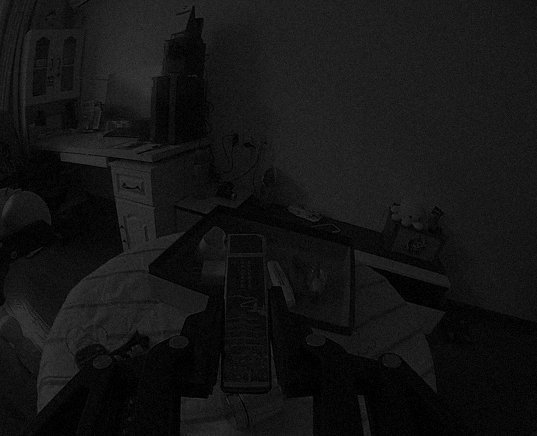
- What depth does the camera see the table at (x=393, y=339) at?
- 310mm
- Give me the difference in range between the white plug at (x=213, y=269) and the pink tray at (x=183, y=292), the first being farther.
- 66mm
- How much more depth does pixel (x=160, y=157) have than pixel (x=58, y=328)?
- 806mm
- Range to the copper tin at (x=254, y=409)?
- 180mm
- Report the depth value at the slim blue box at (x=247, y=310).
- 97mm
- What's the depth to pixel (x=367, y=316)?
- 350mm
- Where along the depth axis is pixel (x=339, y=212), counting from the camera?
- 1390mm
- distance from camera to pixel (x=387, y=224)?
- 1252mm
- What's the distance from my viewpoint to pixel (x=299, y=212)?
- 1373mm
